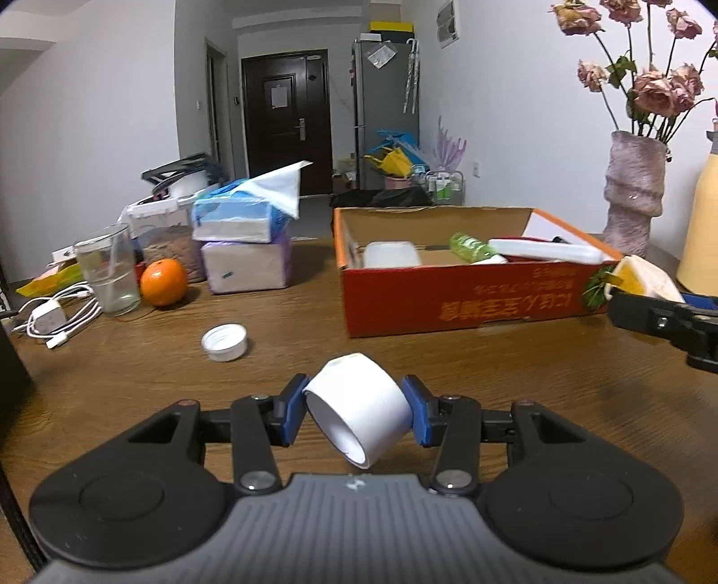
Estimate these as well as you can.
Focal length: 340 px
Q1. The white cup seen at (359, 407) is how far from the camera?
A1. About 11.5 cm from the camera.

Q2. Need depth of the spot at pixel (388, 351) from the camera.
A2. It's about 29.0 cm away.

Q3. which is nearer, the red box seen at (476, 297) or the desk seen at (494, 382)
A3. The desk is nearer.

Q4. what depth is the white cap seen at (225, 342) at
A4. The camera is 28.1 cm from the white cap seen at (225, 342).

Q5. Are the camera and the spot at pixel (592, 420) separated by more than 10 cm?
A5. Yes.

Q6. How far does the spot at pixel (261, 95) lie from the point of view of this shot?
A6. Around 376.1 cm.

